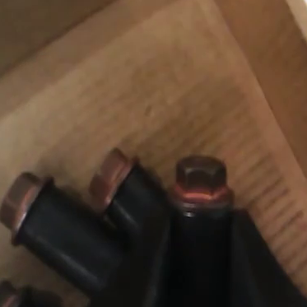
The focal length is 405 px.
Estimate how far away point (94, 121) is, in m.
0.190
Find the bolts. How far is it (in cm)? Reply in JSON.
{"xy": [201, 177], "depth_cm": 10.3}
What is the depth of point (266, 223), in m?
0.189
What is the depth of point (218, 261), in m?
0.103
